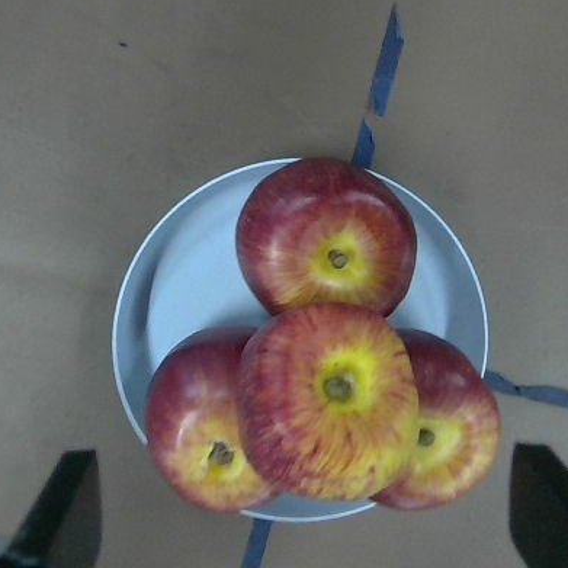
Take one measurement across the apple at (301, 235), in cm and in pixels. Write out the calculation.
Physical span ≈ 7.4 cm
Edge pixels: (237, 235), (415, 237)
Span in pixels = √((415 - 237)² + (237 - 235)²) = 178 px
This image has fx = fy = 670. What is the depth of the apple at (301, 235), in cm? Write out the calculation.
Distance = focal length · physical span / span in pixels = 670 · 7.4 / 178 = 27.9 cm
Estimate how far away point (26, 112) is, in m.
0.328
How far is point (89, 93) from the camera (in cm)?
32.8
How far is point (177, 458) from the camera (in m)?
0.280
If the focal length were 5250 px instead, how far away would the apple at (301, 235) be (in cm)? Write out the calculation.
Distance = focal length · physical span / span in pixels = 5250 · 7.4 / 178 = 218.3 cm
